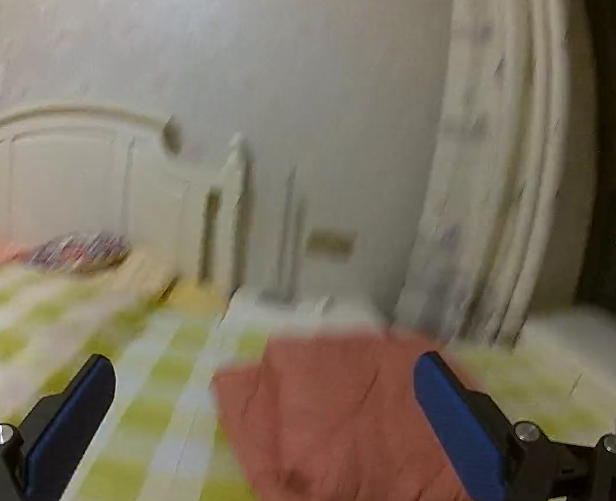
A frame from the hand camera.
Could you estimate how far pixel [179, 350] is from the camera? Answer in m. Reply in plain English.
Looks like 0.55 metres.

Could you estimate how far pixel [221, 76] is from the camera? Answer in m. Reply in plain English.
Looks like 1.24 metres.

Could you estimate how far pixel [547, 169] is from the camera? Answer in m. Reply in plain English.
Looks like 0.66 metres.

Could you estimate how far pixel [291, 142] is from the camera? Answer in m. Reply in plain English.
Looks like 1.31 metres.

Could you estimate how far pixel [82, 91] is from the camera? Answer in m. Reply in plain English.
Looks like 1.20 metres.

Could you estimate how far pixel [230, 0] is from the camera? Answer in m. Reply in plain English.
Looks like 1.18 metres.

